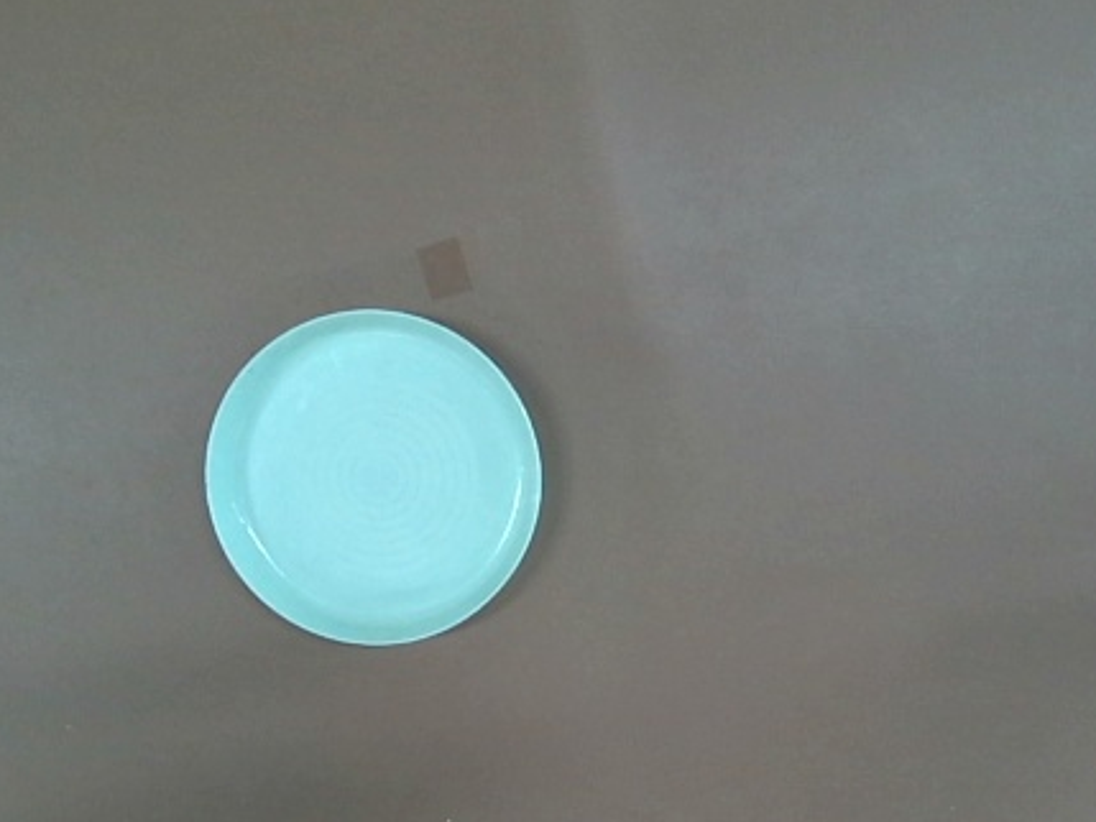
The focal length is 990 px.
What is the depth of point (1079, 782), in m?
0.578
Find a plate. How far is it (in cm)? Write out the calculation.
Position in the image: (371, 458)
Edge pixels: (205, 477), (540, 477)
Size in the image = 540 − 205 = 335 px
True size ≈ 18.7 cm
Depth = focal length × true size ÷ size in the image = 990 × 18.7 ÷ 335 = 55.3 cm
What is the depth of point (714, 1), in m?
0.531
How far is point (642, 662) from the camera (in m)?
0.571
